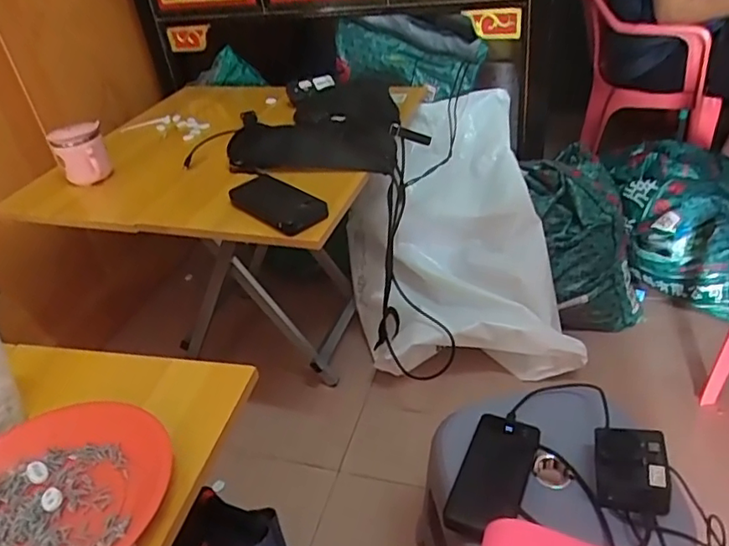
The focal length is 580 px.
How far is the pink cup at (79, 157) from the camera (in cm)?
97.8
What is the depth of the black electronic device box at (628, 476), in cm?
65.7
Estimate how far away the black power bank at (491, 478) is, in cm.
68.6
